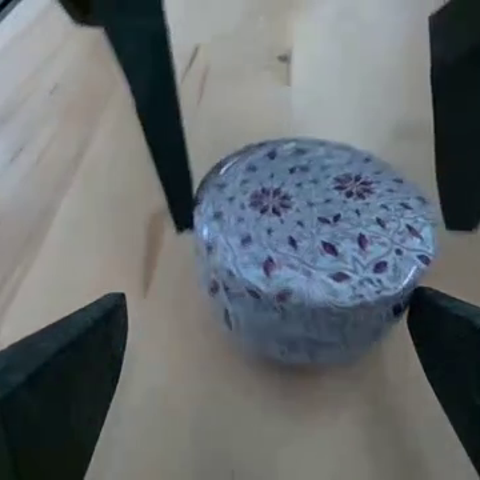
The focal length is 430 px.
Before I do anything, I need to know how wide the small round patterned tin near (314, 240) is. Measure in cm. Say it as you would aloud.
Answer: five centimetres
